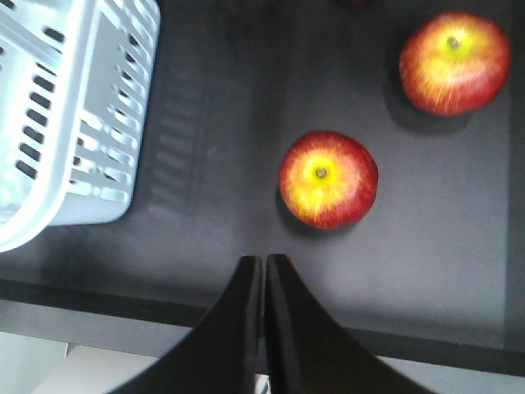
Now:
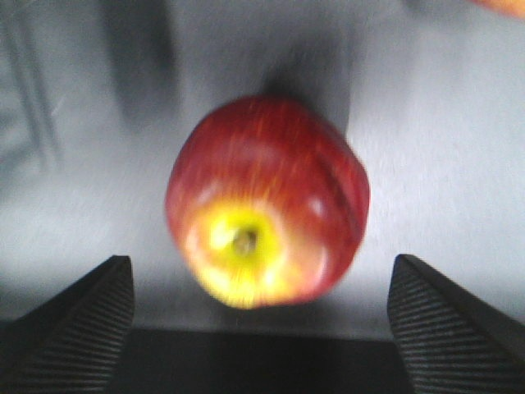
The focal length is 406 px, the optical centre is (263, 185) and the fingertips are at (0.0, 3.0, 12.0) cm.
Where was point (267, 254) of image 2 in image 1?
[330, 180]
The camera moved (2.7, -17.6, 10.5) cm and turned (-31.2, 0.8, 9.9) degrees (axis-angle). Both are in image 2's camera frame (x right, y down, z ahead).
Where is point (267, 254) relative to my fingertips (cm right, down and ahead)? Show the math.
In image 1: (330, 180)
Lens distortion: small
Without the rotation = (330, 180) rotated by (31.2, -0.8, -9.9) degrees = (312, -81)
Parallax in y = -81 - 254 = -335 px
Pixels from centre = -81 - 185 = -266 px
Depth = (focal length * move down - pixels from centre * move ahead) / parallax = (406 * (-17.6) - (-266) * 10.5) / (-335) = (-7145.6 - (-2793)) / (-335) = -4352.6 / (-335) = 13.0 cm
Right of the camera = (x - centre x) * depth / focal length = (267 - 263) * 13.0 / 406 = 0.1 cm
Down from the camera = (y - centre y) * depth / focal length = (254 - 185) * 13.0 / 406 = 2.2 cm
Offset = (right, down, depth) - fingertips = (0.1, 2.2, 13.0) - (0.0, 3.0, 12.0) = (0.1, -0.8, 1.0) cm
Between the fingers? maybe
